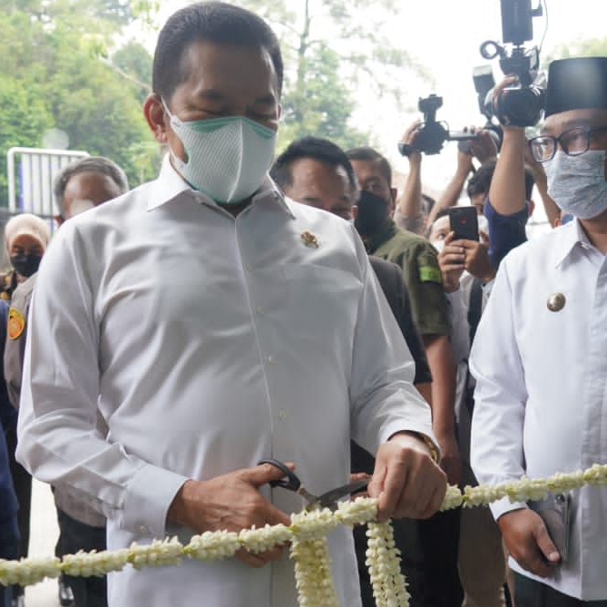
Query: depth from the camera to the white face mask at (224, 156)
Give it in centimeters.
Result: 182
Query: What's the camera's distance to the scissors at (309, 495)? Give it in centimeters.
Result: 184
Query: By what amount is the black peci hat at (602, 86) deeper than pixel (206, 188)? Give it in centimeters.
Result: 35
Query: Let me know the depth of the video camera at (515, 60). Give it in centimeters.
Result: 239
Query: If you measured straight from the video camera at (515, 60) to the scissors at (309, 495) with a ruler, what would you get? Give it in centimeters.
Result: 108
